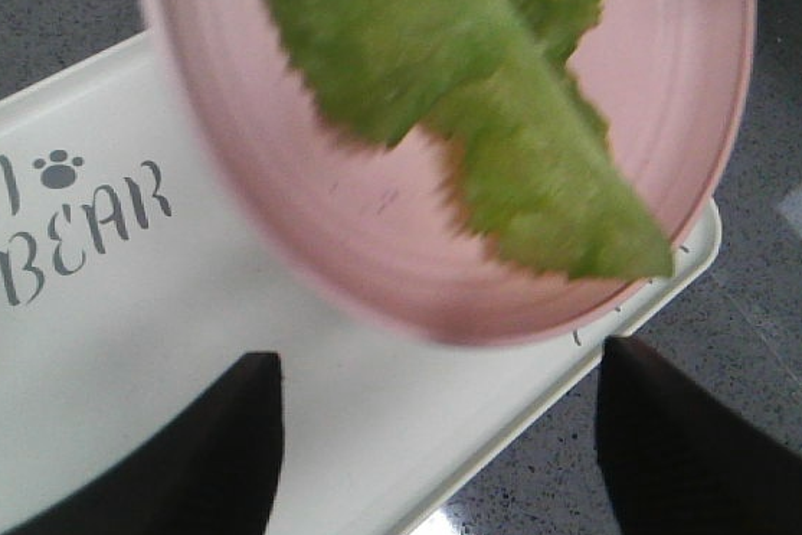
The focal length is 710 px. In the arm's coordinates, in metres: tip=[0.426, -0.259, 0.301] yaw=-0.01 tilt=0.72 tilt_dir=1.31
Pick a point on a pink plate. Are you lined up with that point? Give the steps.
Pink plate: pixel (356, 217)
Spot straight below the gripper: (321, 427)
Error right in the picture ≈ -0.007 m (measured in the arm's xy plane; from this camera angle, the point appears right of the landing spot)
Error up in the picture ≈ 0.048 m
Picture right, in the arm's axes = (cos(yaw), sin(yaw)) = (cos(-0.01), sin(-0.01)) = (1.000, -0.010)
Picture up, in the arm's axes = (-sin(yaw), cos(yaw)) = (0.010, 1.000)
Move = error right × picture right + error up × picture up = -0.007 × (1.000, -0.010) + 0.048 × (0.010, 1.000) = (-0.007, 0.048) m
Goal = tip + move = (0.426, -0.259) + (-0.007, 0.048) = (0.419, -0.211) m
Length of the move = √((-0.007)² + 0.048²) = 0.049 m
Lined up (within 0.02 m)? 0.049 ≥ 0.02, so no
